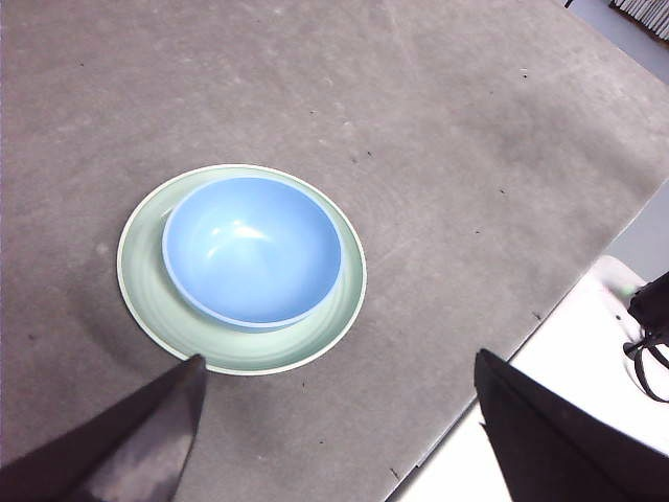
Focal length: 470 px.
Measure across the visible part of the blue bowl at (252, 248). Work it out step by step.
Physical size: about 14.0 cm
Opposite edges: (163, 252), (341, 252)
Size in the image = 341 - 163 = 178 px
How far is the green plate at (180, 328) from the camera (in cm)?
38.3
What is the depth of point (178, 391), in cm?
10.3
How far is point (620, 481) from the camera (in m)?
0.068
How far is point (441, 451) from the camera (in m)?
0.377
